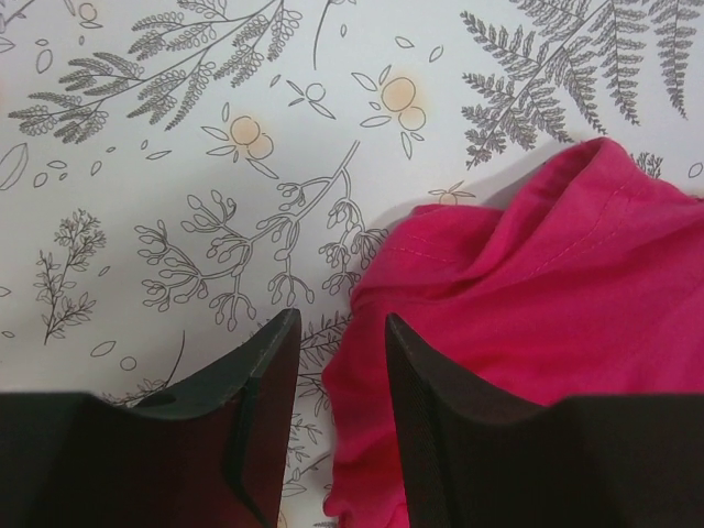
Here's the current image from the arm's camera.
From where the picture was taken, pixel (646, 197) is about 15.4cm away.
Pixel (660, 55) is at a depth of 15.6cm.
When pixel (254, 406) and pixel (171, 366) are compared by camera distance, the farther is pixel (171, 366).
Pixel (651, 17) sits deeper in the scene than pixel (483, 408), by 8.5cm.
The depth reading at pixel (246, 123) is 15.7cm.
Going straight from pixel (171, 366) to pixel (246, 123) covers 9.9cm.
